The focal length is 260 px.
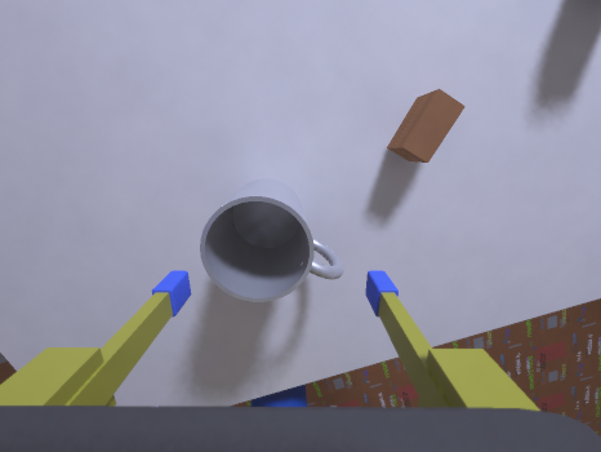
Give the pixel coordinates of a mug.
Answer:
[263, 244]

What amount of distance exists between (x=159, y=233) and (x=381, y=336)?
10.81 inches

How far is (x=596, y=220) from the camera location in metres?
0.281

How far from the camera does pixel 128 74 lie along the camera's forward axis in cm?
21.6

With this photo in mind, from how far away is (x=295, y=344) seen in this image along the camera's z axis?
0.302m

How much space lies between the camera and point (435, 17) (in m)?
0.220

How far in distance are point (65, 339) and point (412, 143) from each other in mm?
413

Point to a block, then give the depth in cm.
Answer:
(426, 125), 20.9 cm

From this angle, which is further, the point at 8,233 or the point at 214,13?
the point at 8,233

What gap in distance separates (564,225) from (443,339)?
0.582 ft

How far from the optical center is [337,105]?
0.233 meters

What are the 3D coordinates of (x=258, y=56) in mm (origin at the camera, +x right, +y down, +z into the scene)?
(-35, -141, 218)

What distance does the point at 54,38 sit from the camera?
205 mm

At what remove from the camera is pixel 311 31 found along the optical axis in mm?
216

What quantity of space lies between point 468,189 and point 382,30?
0.544 ft

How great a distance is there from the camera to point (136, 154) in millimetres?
233

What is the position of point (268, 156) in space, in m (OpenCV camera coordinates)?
(-0.030, -0.064, 0.241)
